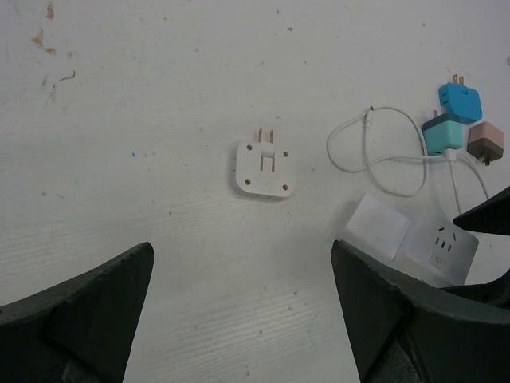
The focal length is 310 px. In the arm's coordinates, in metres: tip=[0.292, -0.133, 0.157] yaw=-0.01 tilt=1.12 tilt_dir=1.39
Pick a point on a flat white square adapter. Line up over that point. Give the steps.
Flat white square adapter: pixel (266, 167)
Spot straight below the gripper: (196, 258)
Offset right in the picture ≈ 0.062 m
Offset up in the picture ≈ 0.091 m
Picture right, in the arm's axes = (cos(yaw), sin(yaw)) = (cos(-0.01), sin(-0.01)) = (1.000, -0.010)
Picture up, in the arm's axes = (-sin(yaw), cos(yaw)) = (0.010, 1.000)
Move = offset right × picture right + offset up × picture up = 0.062 × (1.000, -0.010) + 0.091 × (0.010, 1.000) = (0.063, 0.090) m
New position = tip + move = (0.292, -0.133) + (0.063, 0.090) = (0.355, -0.043) m
Length of the move = √(0.063² + 0.090²) = 0.110 m
Lined up before moving (within 0.02 m)? 0.110 ≥ 0.02, so no
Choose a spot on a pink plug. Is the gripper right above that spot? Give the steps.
Pink plug: pixel (484, 141)
Spot straight below the gripper: (196, 258)
Offset right in the picture ≈ 0.388 m
Offset up in the picture ≈ 0.164 m
Picture right, in the arm's axes = (cos(yaw), sin(yaw)) = (cos(-0.01), sin(-0.01)) = (1.000, -0.010)
Picture up, in the arm's axes = (-sin(yaw), cos(yaw)) = (0.010, 1.000)
Move = offset right × picture right + offset up × picture up = 0.388 × (1.000, -0.010) + 0.164 × (0.010, 1.000) = (0.390, 0.160) m
New position = tip + move = (0.292, -0.133) + (0.390, 0.160) = (0.682, 0.027) m
Length of the move = √(0.390² + 0.160²) = 0.422 m
Lined up (within 0.02 m)? 0.422 ≥ 0.02, so no
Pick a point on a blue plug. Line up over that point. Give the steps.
Blue plug: pixel (458, 102)
Spot straight below the gripper: (196, 258)
Offset right in the picture ≈ 0.361 m
Offset up in the picture ≈ 0.224 m
Picture right, in the arm's axes = (cos(yaw), sin(yaw)) = (cos(-0.01), sin(-0.01)) = (1.000, -0.010)
Picture up, in the arm's axes = (-sin(yaw), cos(yaw)) = (0.010, 1.000)
Move = offset right × picture right + offset up × picture up = 0.361 × (1.000, -0.010) + 0.224 × (0.010, 1.000) = (0.363, 0.220) m
New position = tip + move = (0.292, -0.133) + (0.363, 0.220) = (0.655, 0.087) m
Length of the move = √(0.363² + 0.220²) = 0.424 m
Lined up before moving (within 0.02 m)? 0.424 ≥ 0.02, so no
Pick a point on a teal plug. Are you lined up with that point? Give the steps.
Teal plug: pixel (443, 134)
Spot straight below the gripper: (196, 258)
Offset right in the picture ≈ 0.298 m
Offset up in the picture ≈ 0.157 m
Picture right, in the arm's axes = (cos(yaw), sin(yaw)) = (cos(-0.01), sin(-0.01)) = (1.000, -0.010)
Picture up, in the arm's axes = (-sin(yaw), cos(yaw)) = (0.010, 1.000)
Move = offset right × picture right + offset up × picture up = 0.298 × (1.000, -0.010) + 0.157 × (0.010, 1.000) = (0.300, 0.154) m
New position = tip + move = (0.292, -0.133) + (0.300, 0.154) = (0.592, 0.021) m
Length of the move = √(0.300² + 0.154²) = 0.337 m
Lined up (within 0.02 m)? 0.337 ≥ 0.02, so no
